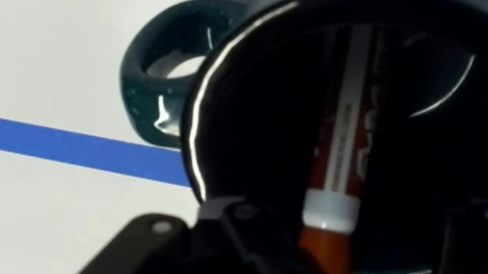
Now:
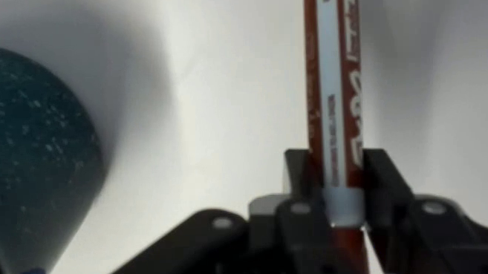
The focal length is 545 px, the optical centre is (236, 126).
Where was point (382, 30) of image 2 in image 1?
out of view
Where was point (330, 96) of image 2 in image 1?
moved
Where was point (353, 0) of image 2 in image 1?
out of view
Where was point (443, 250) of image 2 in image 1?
on the gripper
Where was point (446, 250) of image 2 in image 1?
on the gripper
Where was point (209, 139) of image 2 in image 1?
out of view
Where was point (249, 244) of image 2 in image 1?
on the gripper
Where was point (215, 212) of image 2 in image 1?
on the gripper
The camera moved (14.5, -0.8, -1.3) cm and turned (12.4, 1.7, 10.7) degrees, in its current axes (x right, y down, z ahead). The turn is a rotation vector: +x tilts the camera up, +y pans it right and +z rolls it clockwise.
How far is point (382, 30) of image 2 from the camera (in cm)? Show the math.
Same point in image 1: out of view, so can't triangulate
Depth by eye ≈ 19.9 cm
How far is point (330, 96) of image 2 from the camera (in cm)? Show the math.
Same point in image 1: it moved, so can't triangulate
Depth by eye ≈ 16.8 cm
